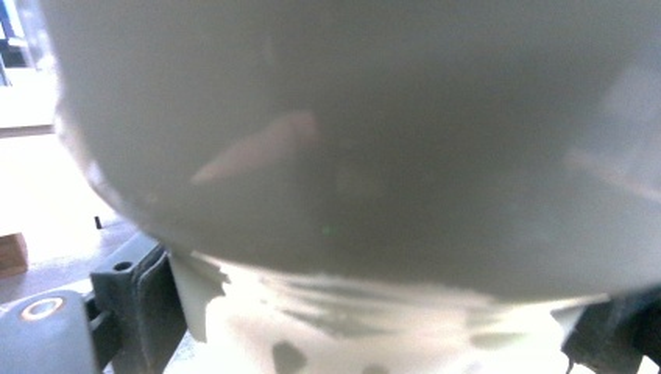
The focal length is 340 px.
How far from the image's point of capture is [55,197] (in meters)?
1.131

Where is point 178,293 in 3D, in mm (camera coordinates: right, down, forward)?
(-35, 25, 77)

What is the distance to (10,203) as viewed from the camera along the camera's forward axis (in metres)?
1.064

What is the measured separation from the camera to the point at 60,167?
1.109 metres

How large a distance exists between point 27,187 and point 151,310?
1.375 metres

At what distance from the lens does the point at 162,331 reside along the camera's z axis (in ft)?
0.240

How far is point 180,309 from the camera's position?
0.079 m

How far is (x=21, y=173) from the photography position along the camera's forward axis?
1053 mm

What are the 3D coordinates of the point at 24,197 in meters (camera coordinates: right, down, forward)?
(-0.986, 0.032, 1.080)

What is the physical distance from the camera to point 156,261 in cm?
7.3

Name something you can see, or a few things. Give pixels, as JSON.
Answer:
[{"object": "tumbler", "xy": [351, 156]}]

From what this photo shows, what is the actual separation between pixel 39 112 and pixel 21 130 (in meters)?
0.078

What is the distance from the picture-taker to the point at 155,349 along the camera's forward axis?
71mm

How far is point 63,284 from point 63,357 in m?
1.724

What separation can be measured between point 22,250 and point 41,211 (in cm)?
51.2
